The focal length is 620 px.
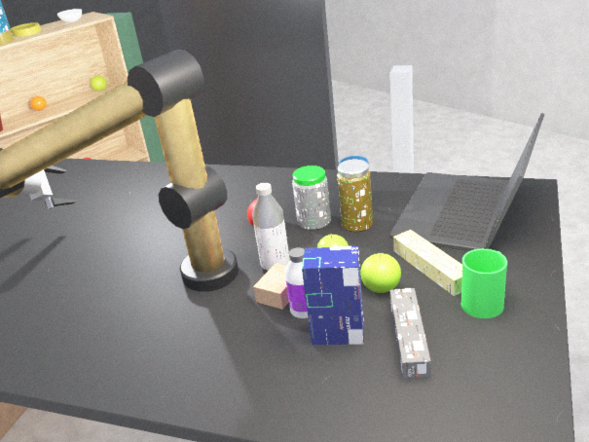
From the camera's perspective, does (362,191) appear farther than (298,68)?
No

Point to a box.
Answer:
(333, 295)

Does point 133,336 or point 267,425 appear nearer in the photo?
point 267,425

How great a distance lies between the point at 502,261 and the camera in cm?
111.9

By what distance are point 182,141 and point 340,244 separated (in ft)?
1.266

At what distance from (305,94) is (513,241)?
1314mm

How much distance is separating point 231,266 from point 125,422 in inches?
15.27

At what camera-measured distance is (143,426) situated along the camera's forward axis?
102.6 cm

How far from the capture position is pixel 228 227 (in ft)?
4.943

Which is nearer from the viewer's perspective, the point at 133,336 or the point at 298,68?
the point at 133,336

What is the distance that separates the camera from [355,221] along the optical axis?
4.603ft

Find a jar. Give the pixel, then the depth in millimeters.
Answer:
(312, 198), 1401 millimeters

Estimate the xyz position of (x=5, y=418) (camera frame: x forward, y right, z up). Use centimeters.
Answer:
(224.5, -104.0, -70.9)

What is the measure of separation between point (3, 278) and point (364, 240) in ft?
2.713

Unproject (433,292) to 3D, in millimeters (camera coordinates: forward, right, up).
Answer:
(1209, 270, -139)

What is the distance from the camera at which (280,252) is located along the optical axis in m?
1.289

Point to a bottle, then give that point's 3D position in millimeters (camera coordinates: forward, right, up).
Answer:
(270,229), at (1254, -49, -17)

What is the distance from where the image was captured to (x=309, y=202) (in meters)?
1.407

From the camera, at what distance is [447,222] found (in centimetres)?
139.2

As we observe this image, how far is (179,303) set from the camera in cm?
127.1
